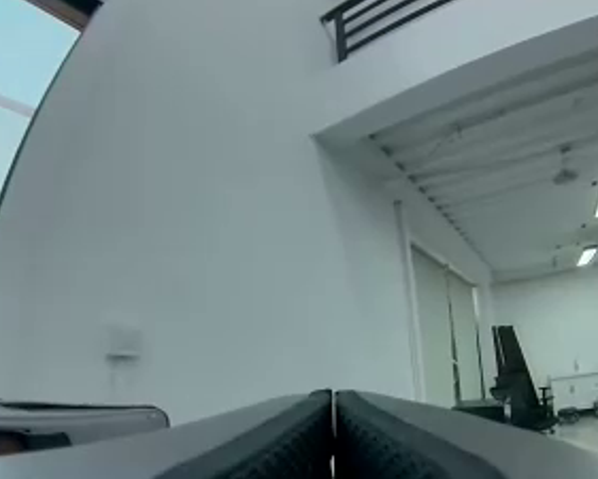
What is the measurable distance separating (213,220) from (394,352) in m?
1.450

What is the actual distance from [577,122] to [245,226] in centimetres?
231.5

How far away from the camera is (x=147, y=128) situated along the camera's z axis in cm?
98.3

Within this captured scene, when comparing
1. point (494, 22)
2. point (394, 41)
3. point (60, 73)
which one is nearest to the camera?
point (60, 73)

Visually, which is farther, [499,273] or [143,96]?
[499,273]

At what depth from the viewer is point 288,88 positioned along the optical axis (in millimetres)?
1664

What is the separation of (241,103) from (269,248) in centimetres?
64.9

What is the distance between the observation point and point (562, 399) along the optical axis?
382.2cm

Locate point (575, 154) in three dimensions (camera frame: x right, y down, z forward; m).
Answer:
(2.221, -0.697, 2.003)

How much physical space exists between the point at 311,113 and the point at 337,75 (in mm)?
272

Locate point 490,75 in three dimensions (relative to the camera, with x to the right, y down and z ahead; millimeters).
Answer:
(867, -762, 1223)

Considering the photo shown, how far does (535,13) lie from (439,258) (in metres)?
2.807

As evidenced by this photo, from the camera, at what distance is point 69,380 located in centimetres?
66.0

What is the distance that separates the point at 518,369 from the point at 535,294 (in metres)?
1.283

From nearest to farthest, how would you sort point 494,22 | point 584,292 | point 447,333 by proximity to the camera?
point 494,22 → point 447,333 → point 584,292

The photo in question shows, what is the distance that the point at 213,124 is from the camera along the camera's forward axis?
3.956ft

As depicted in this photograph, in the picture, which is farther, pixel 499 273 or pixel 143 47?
pixel 499 273

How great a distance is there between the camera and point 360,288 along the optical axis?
5.795ft

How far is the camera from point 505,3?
110.3 cm

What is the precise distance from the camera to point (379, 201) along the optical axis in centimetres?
225.3

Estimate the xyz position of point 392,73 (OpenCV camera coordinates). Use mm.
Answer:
(456, -835, 1451)

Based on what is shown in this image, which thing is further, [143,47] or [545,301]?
[545,301]

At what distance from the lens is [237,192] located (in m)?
1.224
